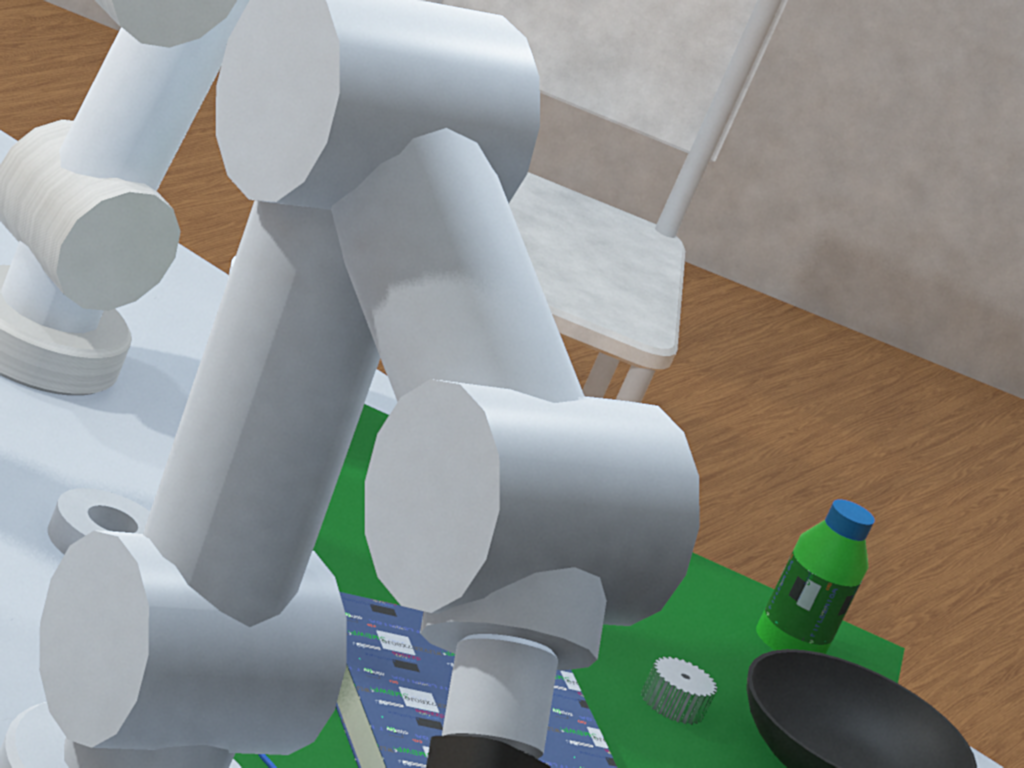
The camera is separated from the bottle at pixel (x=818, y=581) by 2.44 metres.
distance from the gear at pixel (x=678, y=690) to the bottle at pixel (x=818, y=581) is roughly 0.18 metres
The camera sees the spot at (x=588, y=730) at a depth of 2.21 metres.
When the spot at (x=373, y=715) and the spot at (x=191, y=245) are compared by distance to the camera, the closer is the spot at (x=373, y=715).
